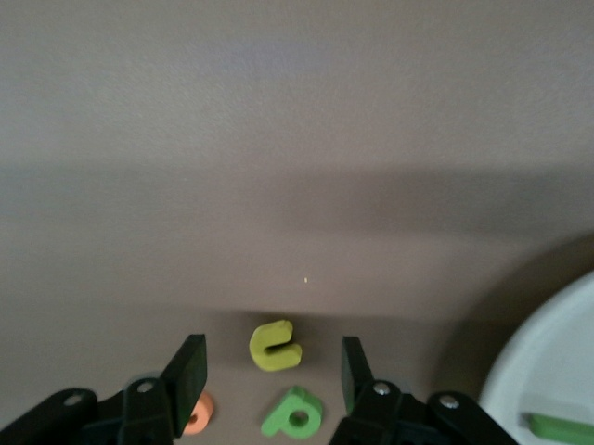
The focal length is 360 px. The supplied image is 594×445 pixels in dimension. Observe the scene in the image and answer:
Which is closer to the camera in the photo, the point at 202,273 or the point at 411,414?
the point at 411,414

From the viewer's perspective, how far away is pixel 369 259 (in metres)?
0.173

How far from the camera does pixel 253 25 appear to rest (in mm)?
157

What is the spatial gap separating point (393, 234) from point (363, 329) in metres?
0.051

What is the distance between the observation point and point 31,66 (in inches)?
6.76

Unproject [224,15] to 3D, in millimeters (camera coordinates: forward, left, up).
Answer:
(157, 33, 92)

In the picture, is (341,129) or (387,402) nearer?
(387,402)

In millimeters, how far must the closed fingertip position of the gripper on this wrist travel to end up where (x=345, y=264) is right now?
53

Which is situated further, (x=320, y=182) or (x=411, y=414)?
(x=320, y=182)

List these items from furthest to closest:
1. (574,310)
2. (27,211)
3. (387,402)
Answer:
(27,211) → (574,310) → (387,402)

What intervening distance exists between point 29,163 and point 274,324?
15.0cm

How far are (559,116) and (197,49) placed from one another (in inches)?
6.31

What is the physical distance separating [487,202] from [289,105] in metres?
0.100

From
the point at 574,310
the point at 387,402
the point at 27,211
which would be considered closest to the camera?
the point at 387,402

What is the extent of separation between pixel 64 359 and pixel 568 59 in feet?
0.960

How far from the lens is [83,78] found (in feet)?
0.558

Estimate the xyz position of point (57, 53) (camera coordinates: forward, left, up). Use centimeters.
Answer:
(16.9, 11.5, 8.1)

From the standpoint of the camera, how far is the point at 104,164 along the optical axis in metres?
0.178

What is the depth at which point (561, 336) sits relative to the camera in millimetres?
165

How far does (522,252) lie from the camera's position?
16.4 centimetres

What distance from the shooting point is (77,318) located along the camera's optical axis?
7.83 inches

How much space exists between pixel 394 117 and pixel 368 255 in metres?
0.065

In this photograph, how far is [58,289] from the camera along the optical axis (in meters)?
0.196

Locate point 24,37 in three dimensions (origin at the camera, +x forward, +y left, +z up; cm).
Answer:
(16.9, 13.0, 8.9)

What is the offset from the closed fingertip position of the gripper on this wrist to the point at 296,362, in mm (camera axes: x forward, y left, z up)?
(18, -9, -11)

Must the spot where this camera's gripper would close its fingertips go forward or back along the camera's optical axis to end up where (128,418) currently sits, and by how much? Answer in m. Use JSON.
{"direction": "back", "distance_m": 0.065}

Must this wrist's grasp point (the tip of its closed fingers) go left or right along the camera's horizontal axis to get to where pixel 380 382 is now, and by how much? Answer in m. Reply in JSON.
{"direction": "right", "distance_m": 0.037}
